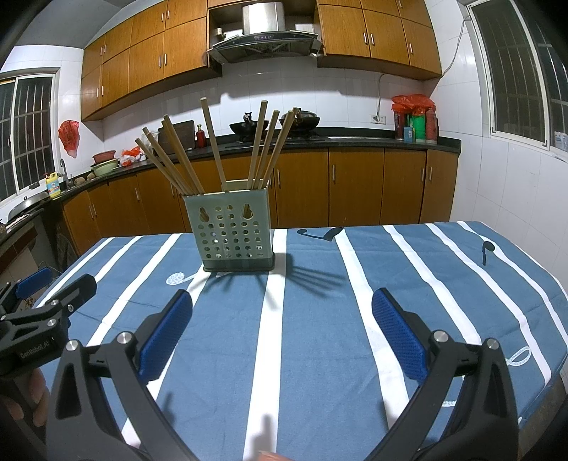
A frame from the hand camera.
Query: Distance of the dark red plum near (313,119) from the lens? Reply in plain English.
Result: This image doesn't seem to have a dark red plum in it.
